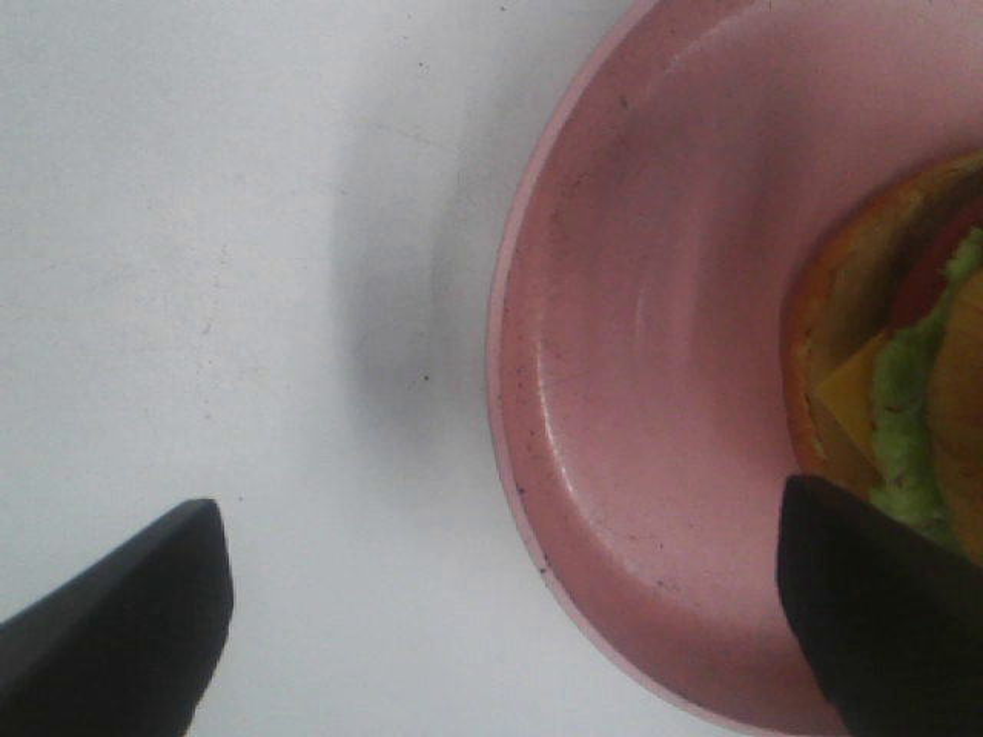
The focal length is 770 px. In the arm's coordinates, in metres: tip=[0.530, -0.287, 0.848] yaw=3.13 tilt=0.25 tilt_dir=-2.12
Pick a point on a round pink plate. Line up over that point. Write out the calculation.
Round pink plate: pixel (725, 126)
Where the gripper would land: (463, 449)
Gap right in the image ≈ 0.061 m
Gap up in the image ≈ 0.079 m
Image right, in the arm's axes = (cos(yaw), sin(yaw)) = (cos(3.13), sin(3.13)) = (-1.000, 0.012)
Image up, in the arm's axes = (-sin(yaw), cos(yaw)) = (-0.012, -1.000)
Move = gap right × image right + gap up × image up = 0.061 × (-1.000, 0.012) + 0.079 × (-0.012, -1.000) = (-0.062, -0.078) m
New position = tip + move = (0.530, -0.287) + (-0.062, -0.078) = (0.468, -0.365) m
Distance to move = √((-0.062)² + (-0.078)²) = 0.100 m
Already lined up (within 0.02 m)? 0.100 ≥ 0.02, so no
